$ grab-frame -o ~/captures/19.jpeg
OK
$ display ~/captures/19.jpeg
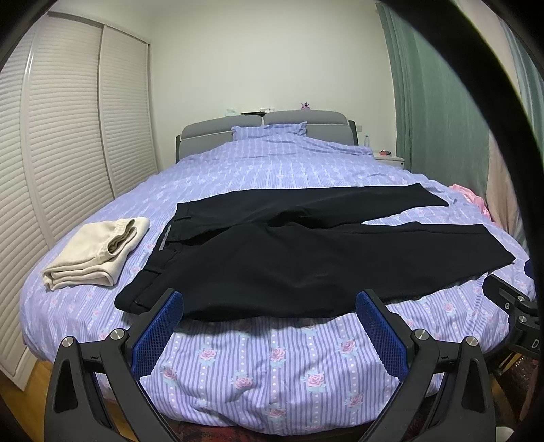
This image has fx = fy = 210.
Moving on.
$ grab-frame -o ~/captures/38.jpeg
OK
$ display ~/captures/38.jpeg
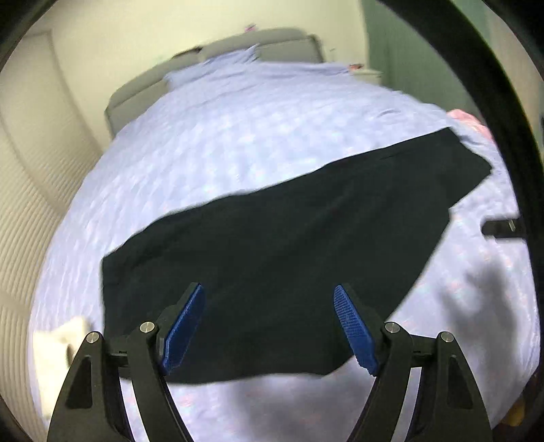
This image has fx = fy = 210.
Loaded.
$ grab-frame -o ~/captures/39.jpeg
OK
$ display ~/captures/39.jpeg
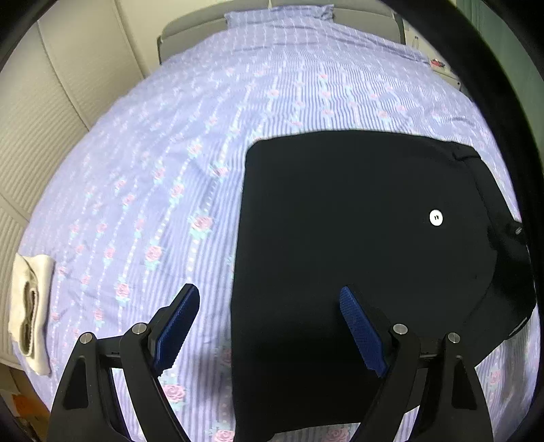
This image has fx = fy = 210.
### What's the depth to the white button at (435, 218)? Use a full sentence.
The image puts the white button at (435, 218) at a depth of 5.7 inches.

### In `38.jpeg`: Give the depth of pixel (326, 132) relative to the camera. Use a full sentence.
Along the camera's viewing axis, pixel (326, 132) is 17.4 inches out.

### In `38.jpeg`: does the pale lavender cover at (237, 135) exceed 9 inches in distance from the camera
yes

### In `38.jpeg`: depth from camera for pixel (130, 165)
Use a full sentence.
The scene depth at pixel (130, 165) is 24.1 inches.

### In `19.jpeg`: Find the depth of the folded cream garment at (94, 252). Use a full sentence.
The camera sees the folded cream garment at (94, 252) at a depth of 13.5 inches.

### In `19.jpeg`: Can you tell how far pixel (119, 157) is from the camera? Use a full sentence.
Looking through the camera, pixel (119, 157) is about 55.5 inches away.

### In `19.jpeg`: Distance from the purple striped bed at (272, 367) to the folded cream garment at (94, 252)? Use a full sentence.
From the folded cream garment at (94, 252) to the purple striped bed at (272, 367) it is 16.8 inches.

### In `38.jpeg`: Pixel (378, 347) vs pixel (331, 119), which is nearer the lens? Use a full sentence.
The nearer to the camera, of pixel (378, 347) and pixel (331, 119), is pixel (378, 347).

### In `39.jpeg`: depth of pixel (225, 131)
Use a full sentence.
The distance between the lens and pixel (225, 131) is 11.3 inches.

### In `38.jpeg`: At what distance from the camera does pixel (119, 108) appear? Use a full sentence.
Seen from the camera, pixel (119, 108) lies at a depth of 44.6 inches.

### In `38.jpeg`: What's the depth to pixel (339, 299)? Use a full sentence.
In camera coordinates, pixel (339, 299) has a depth of 4.2 inches.

